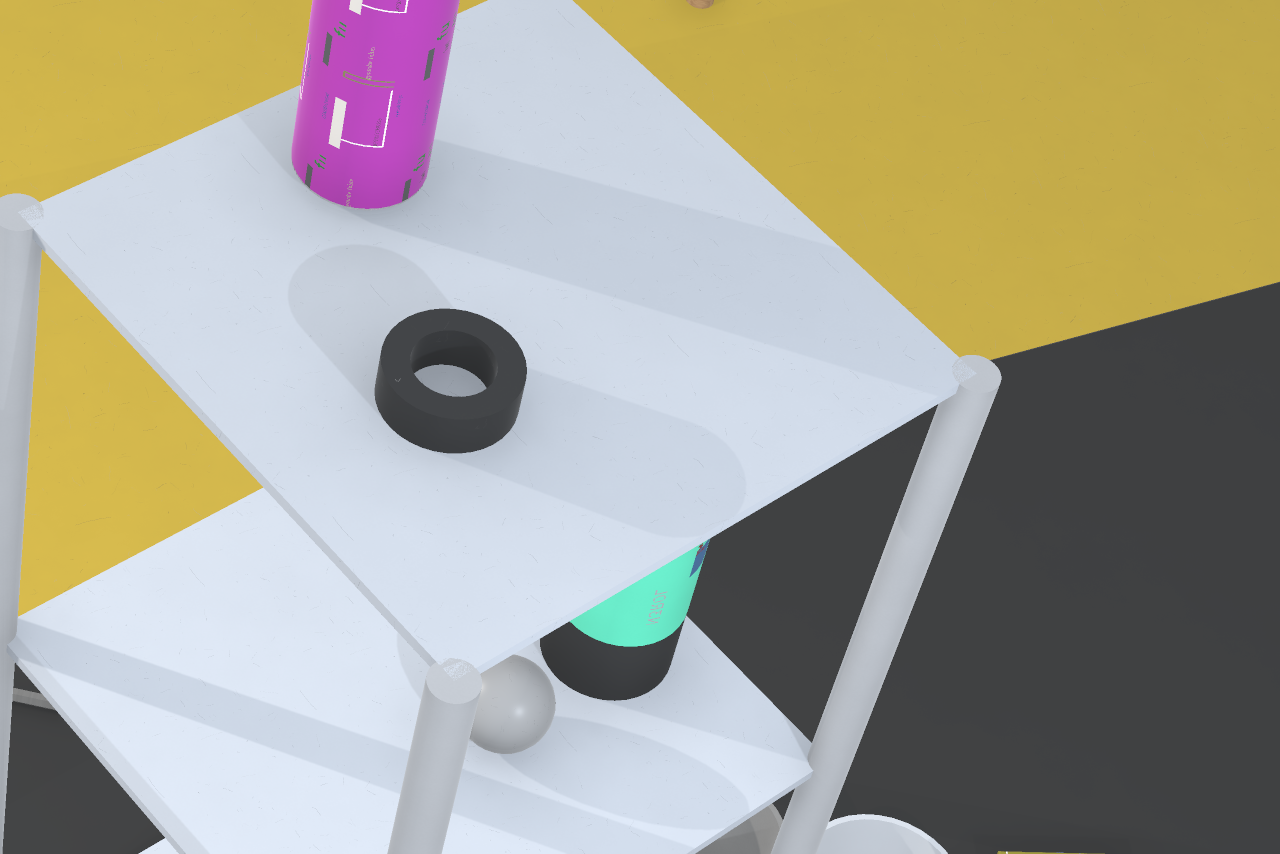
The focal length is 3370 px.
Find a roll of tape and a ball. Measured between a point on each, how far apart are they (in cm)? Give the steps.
Roll of tape: pixel (439, 411), depth ≈ 120.5 cm
Ball: pixel (513, 706), depth ≈ 142.4 cm
Difference in the image plane ≈ 12.5 cm
Depth difference = 142.4 − 120.5 = 21.9 cm
Distance = √(difference in the image plane² + depth difference²) = √(12.5² + 21.9²) = 25.2 cm
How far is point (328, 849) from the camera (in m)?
1.407
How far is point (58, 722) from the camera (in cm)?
174.3
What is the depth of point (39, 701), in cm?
174.2
